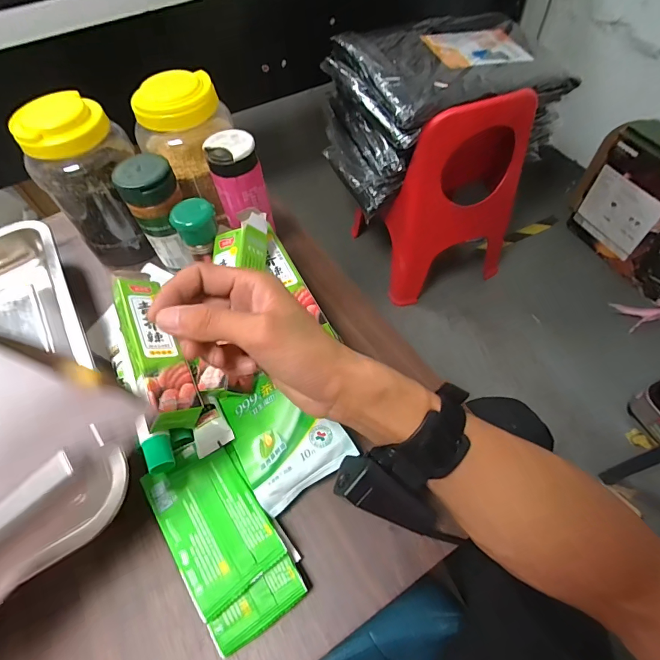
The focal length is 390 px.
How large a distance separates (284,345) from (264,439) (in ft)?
0.419

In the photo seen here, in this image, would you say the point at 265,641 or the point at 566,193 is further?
the point at 566,193

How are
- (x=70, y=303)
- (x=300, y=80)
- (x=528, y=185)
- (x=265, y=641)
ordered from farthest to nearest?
(x=528, y=185)
(x=300, y=80)
(x=70, y=303)
(x=265, y=641)

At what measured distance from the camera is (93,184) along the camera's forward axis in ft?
1.317

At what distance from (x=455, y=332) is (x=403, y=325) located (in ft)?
0.477

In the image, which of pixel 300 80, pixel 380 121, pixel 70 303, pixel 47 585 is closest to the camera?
pixel 47 585

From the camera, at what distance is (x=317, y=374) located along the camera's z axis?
0.779 ft

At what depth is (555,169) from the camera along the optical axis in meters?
1.298

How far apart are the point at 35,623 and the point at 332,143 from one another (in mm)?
1055

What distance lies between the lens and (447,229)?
37.27 inches

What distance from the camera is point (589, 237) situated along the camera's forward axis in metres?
1.205

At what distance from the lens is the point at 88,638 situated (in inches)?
10.98

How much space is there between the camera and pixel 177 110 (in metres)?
0.382

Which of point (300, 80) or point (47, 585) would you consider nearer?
point (47, 585)

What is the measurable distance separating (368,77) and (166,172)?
1.984ft

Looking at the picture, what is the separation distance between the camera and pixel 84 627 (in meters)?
0.283

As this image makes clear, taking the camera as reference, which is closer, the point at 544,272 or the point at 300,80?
the point at 300,80

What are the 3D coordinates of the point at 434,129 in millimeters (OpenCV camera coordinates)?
(208, -397, 767)

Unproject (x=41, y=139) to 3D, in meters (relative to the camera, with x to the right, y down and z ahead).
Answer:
(-0.268, -0.176, 0.358)

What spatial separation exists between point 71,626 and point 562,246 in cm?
146.2

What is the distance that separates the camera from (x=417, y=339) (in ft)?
3.637

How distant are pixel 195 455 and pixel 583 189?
1.302m

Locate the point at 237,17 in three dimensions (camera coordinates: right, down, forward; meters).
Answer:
(-0.219, -0.742, 0.917)
